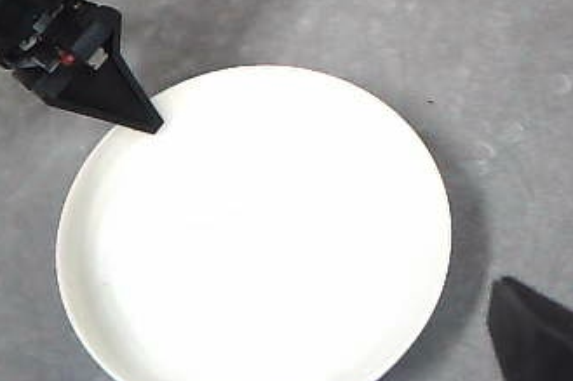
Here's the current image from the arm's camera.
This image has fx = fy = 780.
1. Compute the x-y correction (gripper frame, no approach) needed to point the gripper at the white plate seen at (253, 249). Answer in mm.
right by 29 millimetres and down by 155 millimetres
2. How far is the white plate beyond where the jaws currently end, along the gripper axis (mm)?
about 274 millimetres
